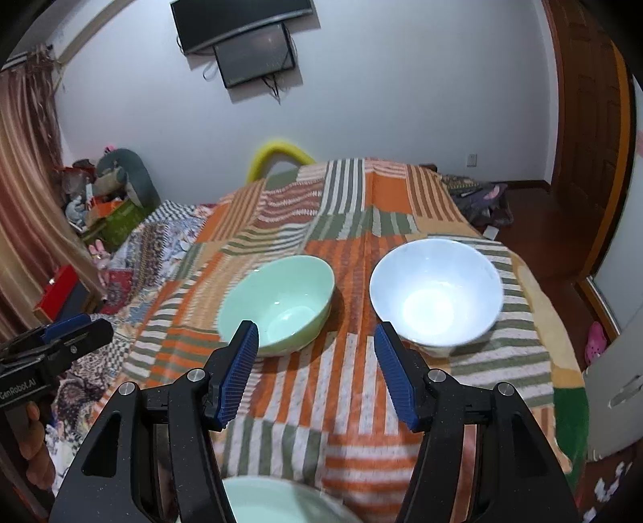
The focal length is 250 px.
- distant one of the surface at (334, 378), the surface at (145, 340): The surface at (145, 340)
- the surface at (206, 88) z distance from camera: 104.7 cm
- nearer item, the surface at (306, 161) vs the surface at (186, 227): The surface at (186, 227)
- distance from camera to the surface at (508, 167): 131.7 cm
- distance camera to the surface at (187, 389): 6.5 cm
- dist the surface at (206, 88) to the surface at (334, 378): 153.3 cm
